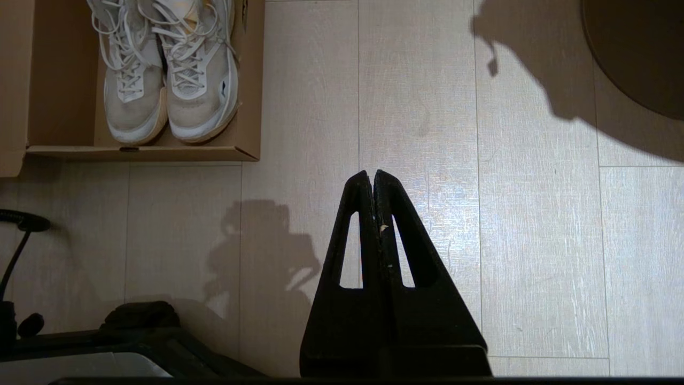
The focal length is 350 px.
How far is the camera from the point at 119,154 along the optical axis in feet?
1.736

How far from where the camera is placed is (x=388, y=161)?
0.605 metres

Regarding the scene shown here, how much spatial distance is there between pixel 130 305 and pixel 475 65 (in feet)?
2.292

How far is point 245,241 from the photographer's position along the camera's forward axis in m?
0.603

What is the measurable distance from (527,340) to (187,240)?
2.008ft

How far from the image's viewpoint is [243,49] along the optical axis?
522mm

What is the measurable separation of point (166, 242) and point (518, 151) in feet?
2.104

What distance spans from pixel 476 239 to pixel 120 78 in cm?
65.7

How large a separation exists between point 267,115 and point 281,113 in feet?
0.084

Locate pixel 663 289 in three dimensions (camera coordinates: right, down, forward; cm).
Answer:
(54.3, 16.8, 58.1)

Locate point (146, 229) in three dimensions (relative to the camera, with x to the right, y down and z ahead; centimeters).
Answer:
(-35.4, 6.9, 60.9)

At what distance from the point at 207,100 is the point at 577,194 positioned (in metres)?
0.653

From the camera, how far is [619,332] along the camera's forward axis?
0.577 m

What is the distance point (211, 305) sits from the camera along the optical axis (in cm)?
59.6

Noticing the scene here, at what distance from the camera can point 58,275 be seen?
1.992 feet

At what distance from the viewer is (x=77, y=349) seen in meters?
0.365

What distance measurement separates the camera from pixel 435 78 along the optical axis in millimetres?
612

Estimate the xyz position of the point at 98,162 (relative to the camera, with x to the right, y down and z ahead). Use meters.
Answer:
(-0.450, -0.051, 0.622)
